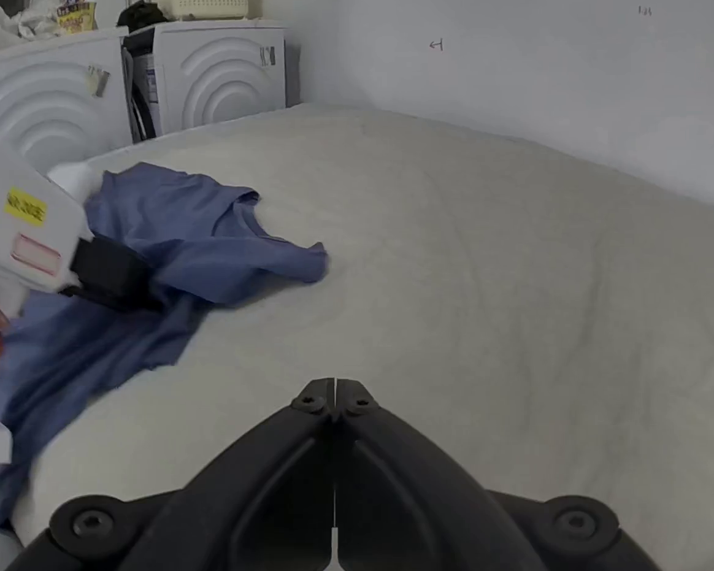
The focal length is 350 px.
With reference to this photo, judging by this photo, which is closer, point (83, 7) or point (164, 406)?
point (164, 406)

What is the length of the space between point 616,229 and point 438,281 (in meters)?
0.337

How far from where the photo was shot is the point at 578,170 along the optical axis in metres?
0.668

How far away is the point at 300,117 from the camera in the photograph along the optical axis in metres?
0.907

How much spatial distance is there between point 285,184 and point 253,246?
223 millimetres

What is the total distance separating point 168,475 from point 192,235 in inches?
11.09

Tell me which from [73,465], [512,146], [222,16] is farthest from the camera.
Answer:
[222,16]

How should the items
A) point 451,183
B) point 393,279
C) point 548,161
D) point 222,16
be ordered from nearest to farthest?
point 393,279 → point 451,183 → point 548,161 → point 222,16

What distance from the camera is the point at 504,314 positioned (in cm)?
29.2

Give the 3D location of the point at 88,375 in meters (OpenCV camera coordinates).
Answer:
(-0.202, 0.078, 0.212)

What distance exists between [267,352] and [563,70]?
3.409 feet

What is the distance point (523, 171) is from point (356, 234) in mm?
429

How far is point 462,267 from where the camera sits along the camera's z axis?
34.6cm

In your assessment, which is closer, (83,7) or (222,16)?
(83,7)

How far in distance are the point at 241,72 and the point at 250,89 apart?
0.081m

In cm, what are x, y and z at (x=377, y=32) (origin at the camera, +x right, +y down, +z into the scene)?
(8.8, -88.8, 101.1)

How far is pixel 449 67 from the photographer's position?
940mm

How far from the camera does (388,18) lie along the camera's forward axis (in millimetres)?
960

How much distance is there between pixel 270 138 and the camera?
2.310 ft

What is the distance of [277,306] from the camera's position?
0.967ft

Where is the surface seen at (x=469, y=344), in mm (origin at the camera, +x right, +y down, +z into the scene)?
(89, 48, 267)

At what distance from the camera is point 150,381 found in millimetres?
222

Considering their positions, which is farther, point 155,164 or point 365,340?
point 155,164
